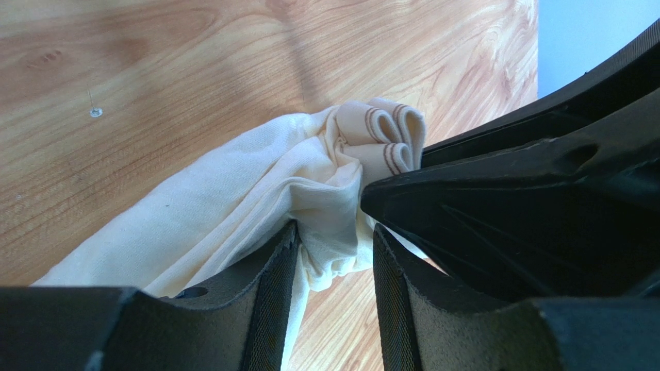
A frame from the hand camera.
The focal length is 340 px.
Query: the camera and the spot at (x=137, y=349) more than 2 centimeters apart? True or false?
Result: True.
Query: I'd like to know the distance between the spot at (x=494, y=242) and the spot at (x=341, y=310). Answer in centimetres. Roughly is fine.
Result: 12 centimeters.
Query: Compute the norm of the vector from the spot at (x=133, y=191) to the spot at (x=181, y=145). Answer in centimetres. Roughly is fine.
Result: 2 centimeters.
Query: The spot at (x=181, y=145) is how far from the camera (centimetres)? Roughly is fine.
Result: 11 centimeters.
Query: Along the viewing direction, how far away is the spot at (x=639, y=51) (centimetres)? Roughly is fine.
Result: 9 centimeters.
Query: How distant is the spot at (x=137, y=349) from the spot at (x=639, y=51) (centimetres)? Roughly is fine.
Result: 13 centimeters.
